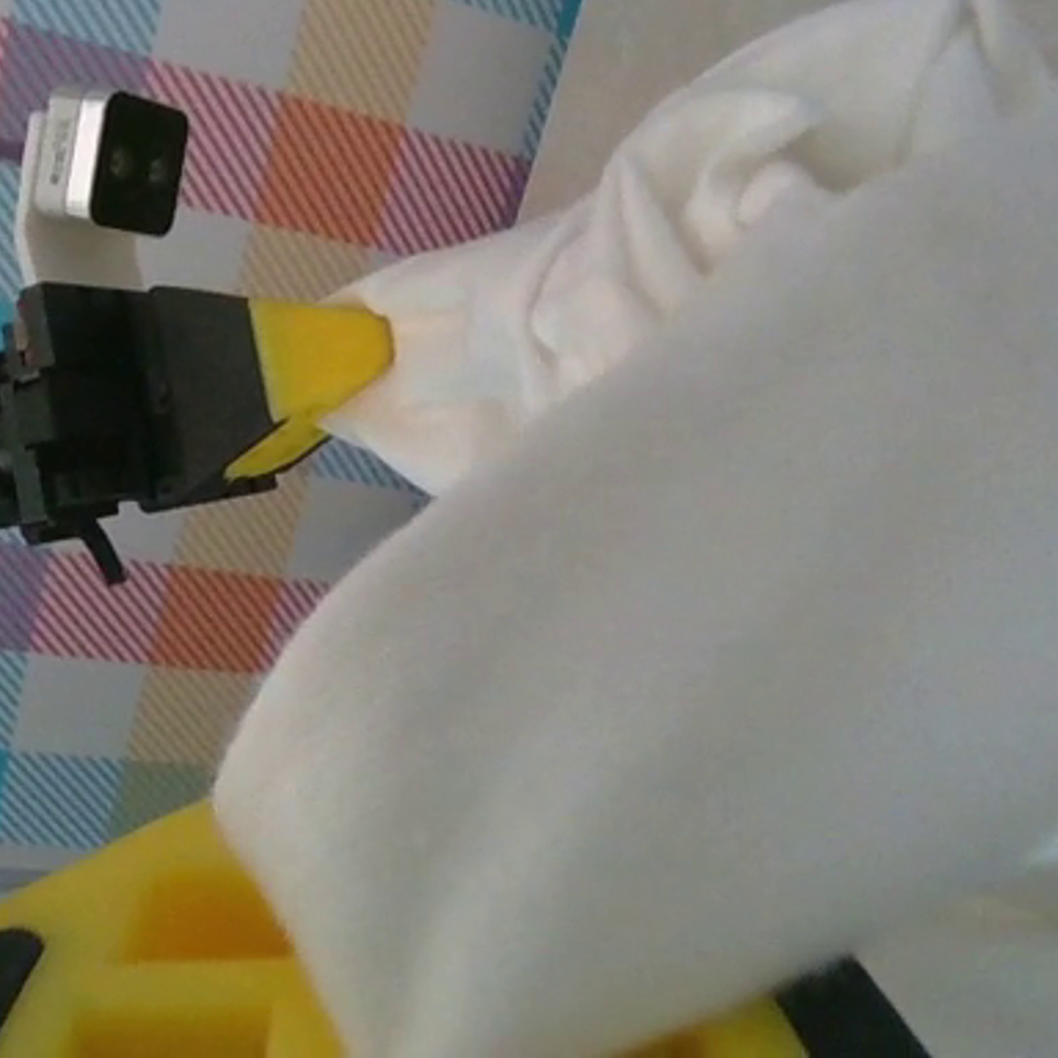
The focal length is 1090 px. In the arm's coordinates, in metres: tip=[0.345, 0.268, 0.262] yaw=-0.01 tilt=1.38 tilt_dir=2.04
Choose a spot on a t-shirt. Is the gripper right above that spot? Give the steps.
T-shirt: at (825, 646)
Spot straight below the gripper: right of the picture
Offset right in the picture ~ 0.029 m, after correcting for the viewing angle (in raw pixels, the point is left of the landing spot)
Offset up in the picture ~ 0.007 m
Picture right, in the arm's axes = (cos(yaw), sin(yaw)) = (cos(-0.01), sin(-0.01)) = (1.000, -0.010)
Picture up, in the arm's axes = (-sin(yaw), cos(yaw)) = (0.010, 1.000)
Move = offset right * picture right + offset up * picture up = 0.029 * (1.000, -0.010) + 0.007 * (0.010, 1.000) = (0.029, 0.007) m
Target = tip + move = (0.345, 0.268) + (0.029, 0.007) = (0.374, 0.275) m
Distance to move = sqrt(0.029**2 + 0.007**2) = 0.030 m
Lined up (within 0.02 m)? 0.030 >= 0.02, so no
